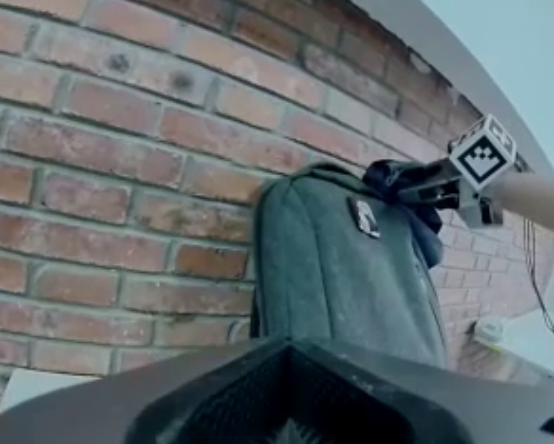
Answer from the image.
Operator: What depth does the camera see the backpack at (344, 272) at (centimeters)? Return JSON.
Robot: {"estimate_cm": 30.5}
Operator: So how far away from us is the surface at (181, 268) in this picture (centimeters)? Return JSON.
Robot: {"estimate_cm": 38.9}
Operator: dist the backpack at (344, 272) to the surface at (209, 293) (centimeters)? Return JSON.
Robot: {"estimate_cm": 21.2}
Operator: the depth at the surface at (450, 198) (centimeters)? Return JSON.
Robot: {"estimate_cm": 39.6}
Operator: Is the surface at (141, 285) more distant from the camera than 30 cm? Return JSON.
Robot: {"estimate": true}
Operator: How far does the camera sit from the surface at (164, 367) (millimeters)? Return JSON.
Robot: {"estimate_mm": 87}
